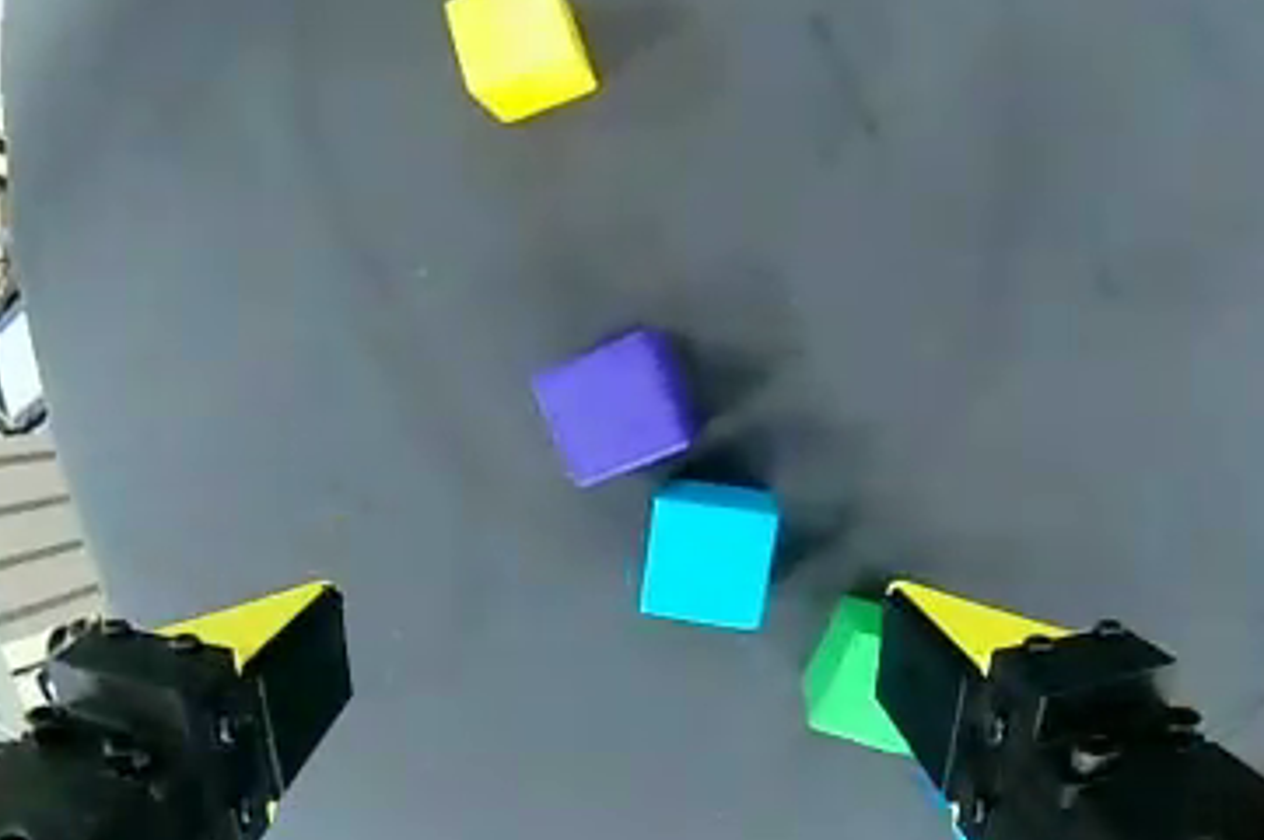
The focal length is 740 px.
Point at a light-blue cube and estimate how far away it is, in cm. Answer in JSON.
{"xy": [712, 533], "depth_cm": 17.1}
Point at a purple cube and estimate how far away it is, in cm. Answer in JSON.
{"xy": [610, 404], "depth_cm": 17.5}
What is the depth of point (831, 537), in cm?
19.6
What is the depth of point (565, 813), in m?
0.205
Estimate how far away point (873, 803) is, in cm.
19.1
